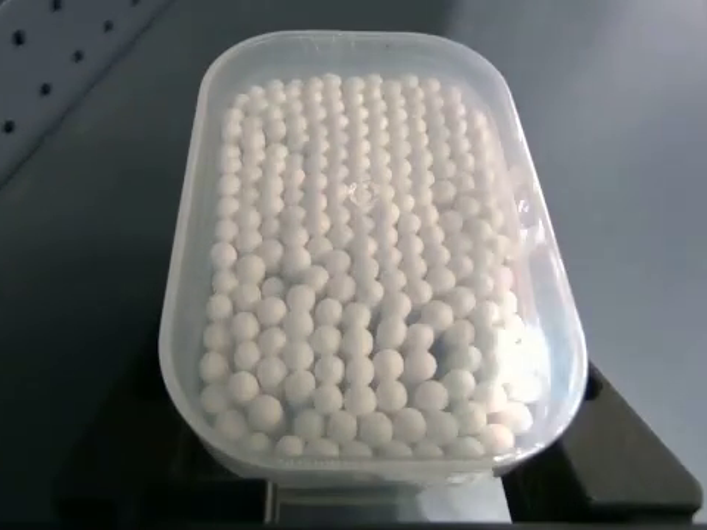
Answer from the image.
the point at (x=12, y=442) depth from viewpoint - 14.1 centimetres
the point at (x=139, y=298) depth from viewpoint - 17.0 centimetres
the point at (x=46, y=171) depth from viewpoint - 19.0 centimetres
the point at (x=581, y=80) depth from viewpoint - 22.7 centimetres
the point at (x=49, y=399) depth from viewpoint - 14.8 centimetres
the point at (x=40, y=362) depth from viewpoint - 15.4 centimetres
